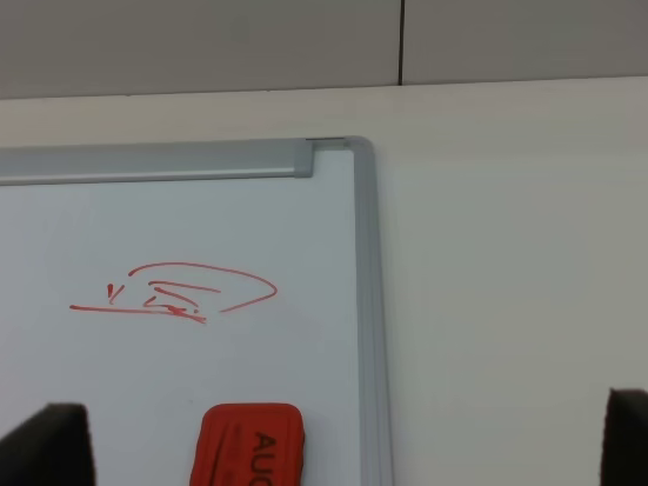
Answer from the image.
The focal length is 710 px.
Input: Could you estimate how far the scribble at pixel (x=173, y=295) is from the camera? Round it.
Output: about 48 centimeters
Input: Which one's nearer, the spot at (x=164, y=464) or the spot at (x=395, y=271)?
Output: the spot at (x=164, y=464)
Input: Is it the case that the eraser at pixel (x=244, y=473) lies farther from the camera than the spot at (x=21, y=179)? Write 1 for yes and 0 for no.
Output: 0
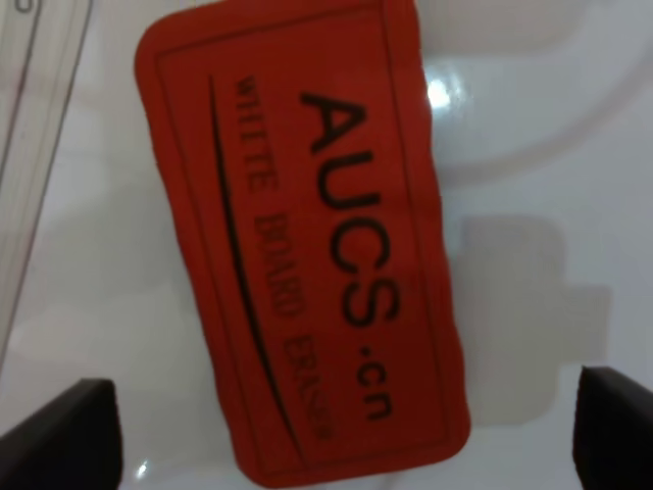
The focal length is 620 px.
Input: Could you estimate how far the spot at (x=521, y=399) is from the camera? Round it.
Output: about 17 centimeters
Input: Is it the case that the spot at (x=168, y=316) lies farther from the camera than the eraser at pixel (x=305, y=235)? Write 1 for yes and 0 for no.
Output: 1
